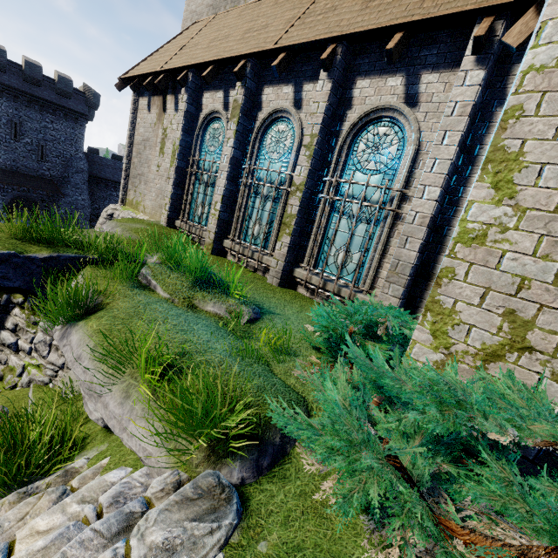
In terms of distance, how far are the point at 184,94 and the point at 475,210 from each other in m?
10.7

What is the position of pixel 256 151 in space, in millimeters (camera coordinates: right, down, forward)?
(-672, -3863, 8438)

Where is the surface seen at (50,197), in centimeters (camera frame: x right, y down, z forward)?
(-2621, -934, 3195)

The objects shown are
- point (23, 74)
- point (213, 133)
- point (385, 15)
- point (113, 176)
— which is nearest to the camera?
point (385, 15)

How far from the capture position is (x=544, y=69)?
7.74 feet

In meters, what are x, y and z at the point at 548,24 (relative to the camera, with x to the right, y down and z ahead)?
(2.27, -2.14, 2.35)

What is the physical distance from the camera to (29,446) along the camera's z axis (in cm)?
329

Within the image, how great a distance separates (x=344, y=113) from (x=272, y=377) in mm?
6243

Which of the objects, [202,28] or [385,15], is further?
[202,28]

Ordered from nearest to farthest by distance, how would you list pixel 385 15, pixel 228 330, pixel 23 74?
1. pixel 228 330
2. pixel 385 15
3. pixel 23 74

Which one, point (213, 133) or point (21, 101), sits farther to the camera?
point (21, 101)

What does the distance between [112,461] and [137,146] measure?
1381 cm

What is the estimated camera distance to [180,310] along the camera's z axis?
15.7 feet

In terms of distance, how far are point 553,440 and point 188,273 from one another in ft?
18.0

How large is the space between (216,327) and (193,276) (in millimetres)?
1312

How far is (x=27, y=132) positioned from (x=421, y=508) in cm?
4163

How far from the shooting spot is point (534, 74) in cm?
240

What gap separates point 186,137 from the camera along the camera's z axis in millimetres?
10312

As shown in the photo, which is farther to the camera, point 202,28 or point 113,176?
point 113,176

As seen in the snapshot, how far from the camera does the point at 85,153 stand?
3462 centimetres

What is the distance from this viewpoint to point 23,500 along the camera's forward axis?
2.71 metres

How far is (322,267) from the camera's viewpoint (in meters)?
7.21

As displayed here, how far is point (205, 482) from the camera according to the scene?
2.36 m
